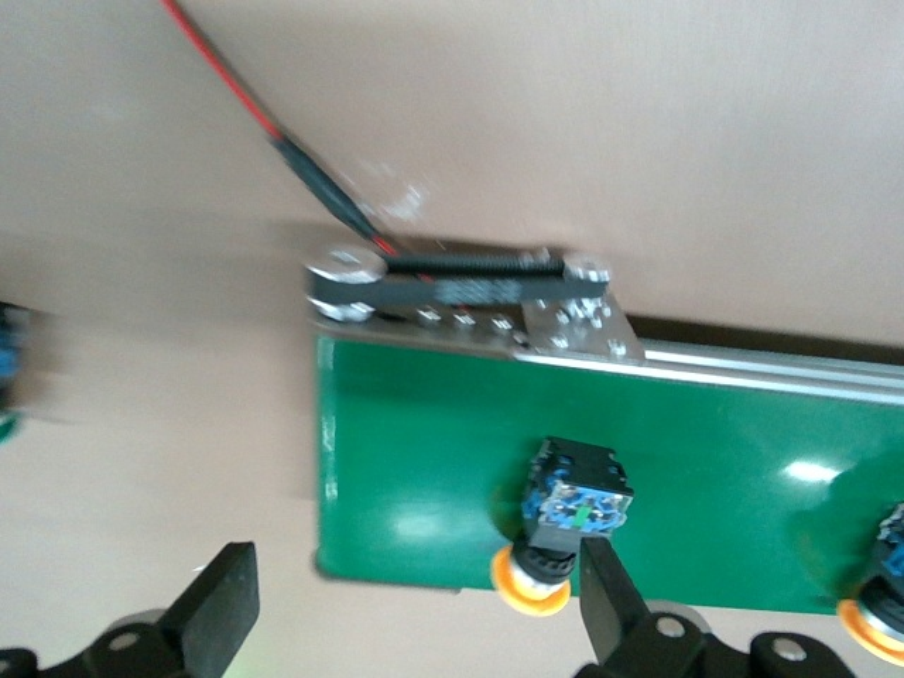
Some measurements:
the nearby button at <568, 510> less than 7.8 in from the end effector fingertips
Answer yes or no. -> yes
